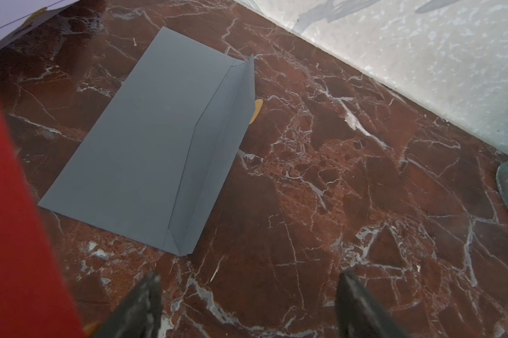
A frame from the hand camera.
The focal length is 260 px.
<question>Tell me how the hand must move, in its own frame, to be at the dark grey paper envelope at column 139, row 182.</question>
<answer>Left 9.3 cm, down 4.4 cm, forward 11.6 cm.</answer>
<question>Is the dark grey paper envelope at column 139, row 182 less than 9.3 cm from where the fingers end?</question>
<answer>No.</answer>
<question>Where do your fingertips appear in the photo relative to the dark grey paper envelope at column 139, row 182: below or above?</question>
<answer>Below.</answer>
